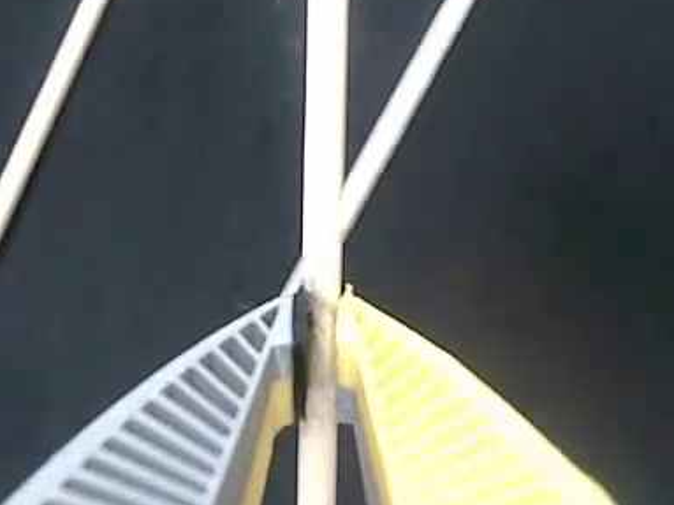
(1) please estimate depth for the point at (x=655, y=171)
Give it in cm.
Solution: 24.1 centimetres
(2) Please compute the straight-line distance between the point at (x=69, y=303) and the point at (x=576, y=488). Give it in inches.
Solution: 7.6 inches
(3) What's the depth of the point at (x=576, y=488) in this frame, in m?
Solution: 0.092 metres
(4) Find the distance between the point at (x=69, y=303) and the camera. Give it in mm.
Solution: 251 millimetres
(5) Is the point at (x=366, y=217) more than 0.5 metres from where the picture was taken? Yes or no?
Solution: no
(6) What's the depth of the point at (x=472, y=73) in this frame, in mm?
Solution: 238 millimetres
